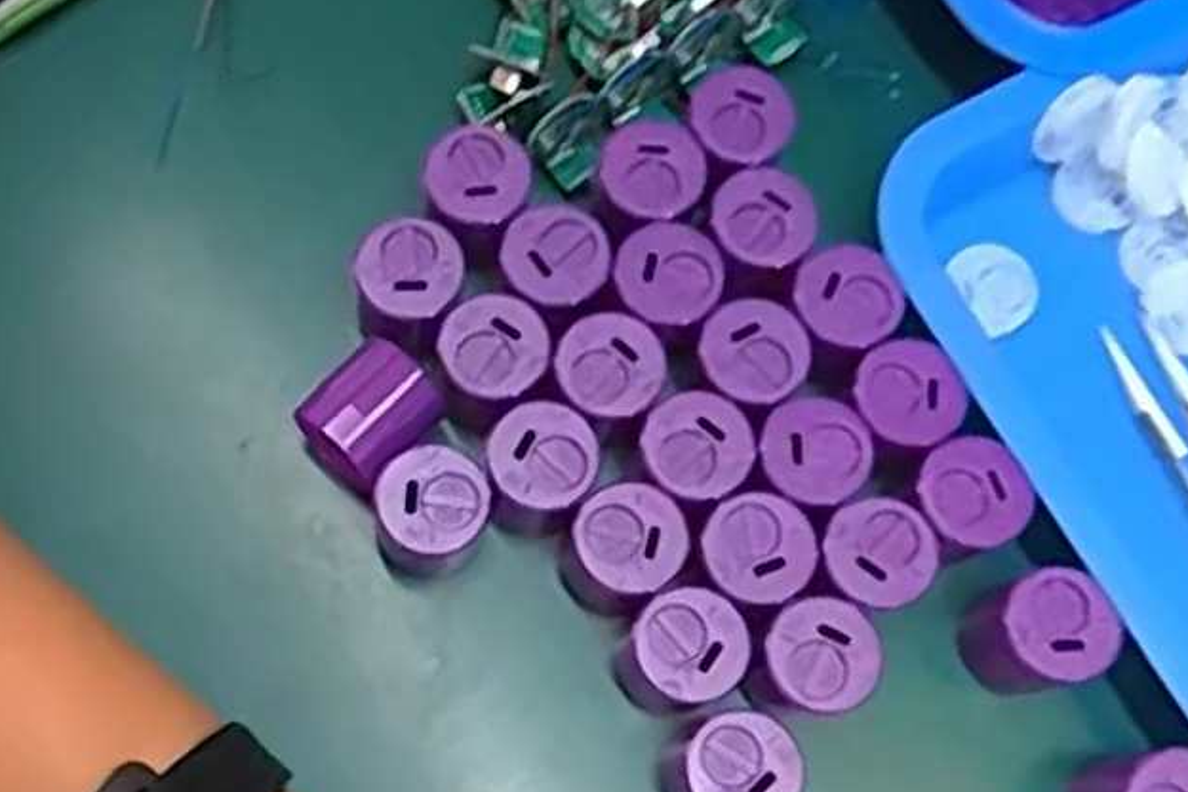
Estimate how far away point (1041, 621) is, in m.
0.327
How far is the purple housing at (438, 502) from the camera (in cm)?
34.2
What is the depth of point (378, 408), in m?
0.336
